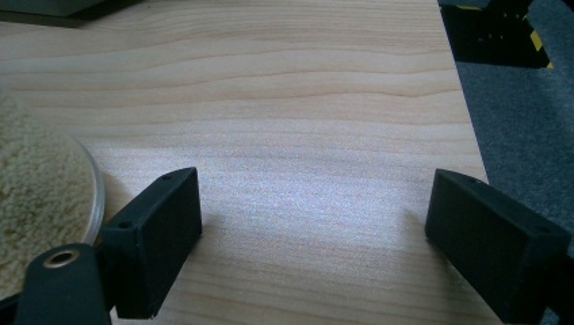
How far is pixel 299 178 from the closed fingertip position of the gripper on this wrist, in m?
0.02

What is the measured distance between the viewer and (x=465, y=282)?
0.11 metres

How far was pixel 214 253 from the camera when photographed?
0.11 meters

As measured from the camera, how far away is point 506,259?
0.07 meters

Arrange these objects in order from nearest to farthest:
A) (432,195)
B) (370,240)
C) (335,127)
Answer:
(432,195) → (370,240) → (335,127)

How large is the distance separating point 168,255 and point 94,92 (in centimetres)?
12.7

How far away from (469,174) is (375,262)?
0.199 feet

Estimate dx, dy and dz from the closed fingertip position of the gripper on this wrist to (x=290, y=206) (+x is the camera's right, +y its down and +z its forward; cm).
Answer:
(-0.7, 1.2, 1.2)

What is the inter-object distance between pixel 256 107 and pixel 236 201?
5.2 cm

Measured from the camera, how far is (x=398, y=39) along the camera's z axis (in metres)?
0.18

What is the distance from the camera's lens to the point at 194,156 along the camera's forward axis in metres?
0.14

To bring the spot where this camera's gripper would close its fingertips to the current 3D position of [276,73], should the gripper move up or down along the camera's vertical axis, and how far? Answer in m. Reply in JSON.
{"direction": "up", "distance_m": 0.056}

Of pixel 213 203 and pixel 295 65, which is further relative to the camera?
pixel 295 65

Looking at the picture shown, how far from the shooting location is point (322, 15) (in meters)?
0.19

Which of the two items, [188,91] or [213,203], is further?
[188,91]

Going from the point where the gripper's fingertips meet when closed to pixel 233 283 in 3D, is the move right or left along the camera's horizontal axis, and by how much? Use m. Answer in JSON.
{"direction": "left", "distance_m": 0.028}

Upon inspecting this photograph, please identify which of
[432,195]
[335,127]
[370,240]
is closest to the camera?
[432,195]

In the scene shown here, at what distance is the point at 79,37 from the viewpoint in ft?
0.59

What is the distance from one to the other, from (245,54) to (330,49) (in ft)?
0.17

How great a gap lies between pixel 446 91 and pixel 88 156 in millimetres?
174

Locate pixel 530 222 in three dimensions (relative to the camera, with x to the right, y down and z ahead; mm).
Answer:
(53, 13, 64)

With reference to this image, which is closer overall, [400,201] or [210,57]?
[400,201]

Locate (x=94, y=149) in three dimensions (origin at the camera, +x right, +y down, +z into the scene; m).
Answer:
(-0.091, -0.006, 0.139)

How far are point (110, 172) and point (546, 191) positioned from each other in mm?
1087

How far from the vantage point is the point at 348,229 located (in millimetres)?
119

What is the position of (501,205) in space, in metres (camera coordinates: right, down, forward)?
(0.052, 0.010, 0.071)

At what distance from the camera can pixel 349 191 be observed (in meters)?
0.13
